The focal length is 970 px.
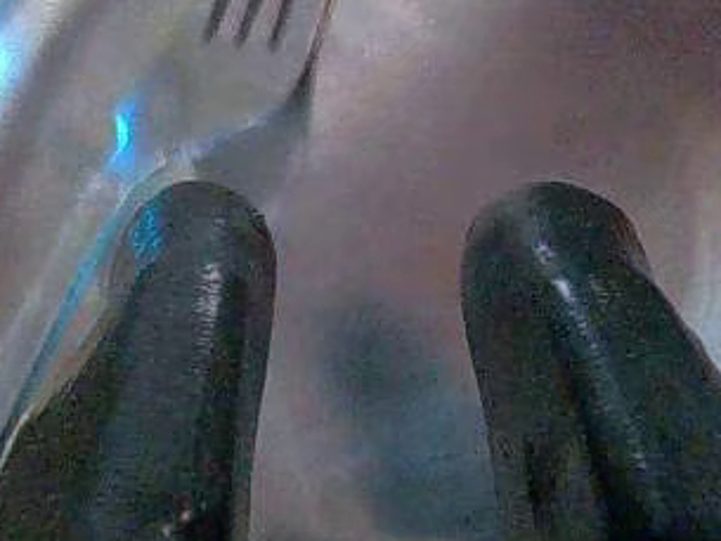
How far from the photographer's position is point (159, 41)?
147mm

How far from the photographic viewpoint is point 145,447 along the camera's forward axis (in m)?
0.063

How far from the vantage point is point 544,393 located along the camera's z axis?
0.248 feet

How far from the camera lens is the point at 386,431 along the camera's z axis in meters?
0.117

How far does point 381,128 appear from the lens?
0.135m

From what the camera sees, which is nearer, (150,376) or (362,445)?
(150,376)

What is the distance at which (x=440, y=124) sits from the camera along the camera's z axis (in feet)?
0.437

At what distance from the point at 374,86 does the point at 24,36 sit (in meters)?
0.060

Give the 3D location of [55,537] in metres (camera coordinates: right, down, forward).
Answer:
(-0.018, 0.016, 0.057)

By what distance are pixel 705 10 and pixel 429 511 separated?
7.3 centimetres

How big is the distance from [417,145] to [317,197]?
0.016 meters

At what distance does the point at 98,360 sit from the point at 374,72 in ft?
0.265

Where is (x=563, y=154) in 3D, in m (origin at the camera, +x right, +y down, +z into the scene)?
(0.027, -0.015, 0.127)

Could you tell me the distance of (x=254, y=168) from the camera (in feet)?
0.447

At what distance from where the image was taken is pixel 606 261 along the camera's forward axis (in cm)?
8.4

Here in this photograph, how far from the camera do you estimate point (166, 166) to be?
0.140 metres

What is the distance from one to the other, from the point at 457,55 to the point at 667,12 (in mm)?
29

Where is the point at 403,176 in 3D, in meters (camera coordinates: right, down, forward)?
(0.006, -0.013, 0.132)

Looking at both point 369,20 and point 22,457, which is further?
point 369,20

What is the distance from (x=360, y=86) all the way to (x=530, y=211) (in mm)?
52

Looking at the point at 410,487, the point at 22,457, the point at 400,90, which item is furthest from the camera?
the point at 400,90

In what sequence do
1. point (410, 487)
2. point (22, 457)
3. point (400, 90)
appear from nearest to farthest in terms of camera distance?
point (22, 457), point (410, 487), point (400, 90)

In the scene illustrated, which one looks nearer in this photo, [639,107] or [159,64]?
[639,107]
